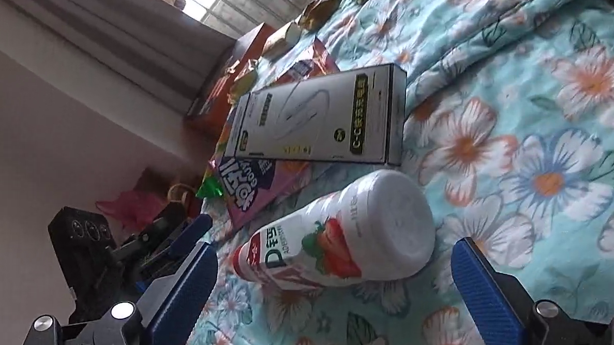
Where along the depth axis is the floral turquoise quilt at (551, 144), counting from the camera?
Answer: It's roughly 16.0 cm from the lens.
What's the minimum gripper opening that fits around the white strawberry milk bottle?
Answer: About 5.7 cm, judging by the image.
Estimate depth: the white strawberry milk bottle.
Answer: That's 16.0 cm.
